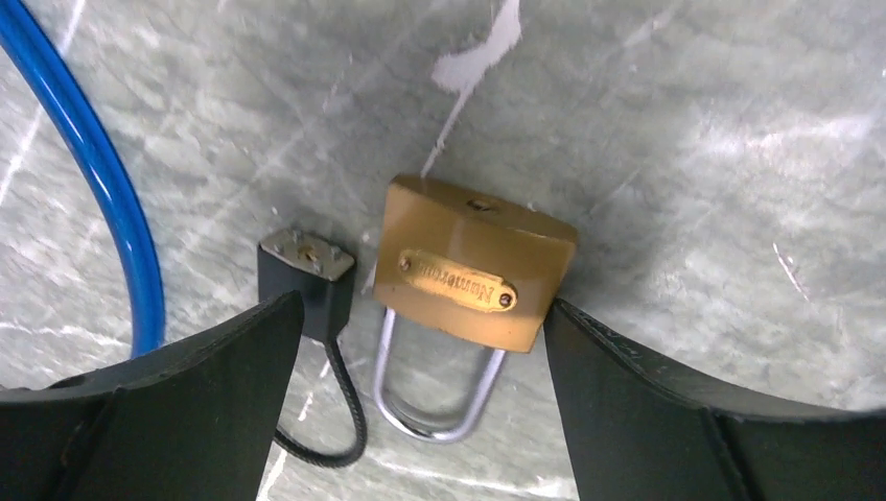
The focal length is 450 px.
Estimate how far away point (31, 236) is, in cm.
21.7
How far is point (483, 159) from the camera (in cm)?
13.4
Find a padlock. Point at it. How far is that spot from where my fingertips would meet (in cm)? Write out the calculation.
Where the fingertips would meet: at (423, 306), depth ≈ 14.9 cm
Padlock: at (474, 253), depth ≈ 12.8 cm
Ahead = object depth - fingertip depth = 12.8 - 14.9 = -2.1 cm
Right of the fingertips ≈ 1.5 cm
Down from the fingertips ≈ -1.8 cm
Distance = sqrt(ahead^2 + right^2 + down^2) = sqrt((-2.1)^2 + 1.5^2 + (-1.8)^2) = 3.1 cm
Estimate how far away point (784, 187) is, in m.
0.115
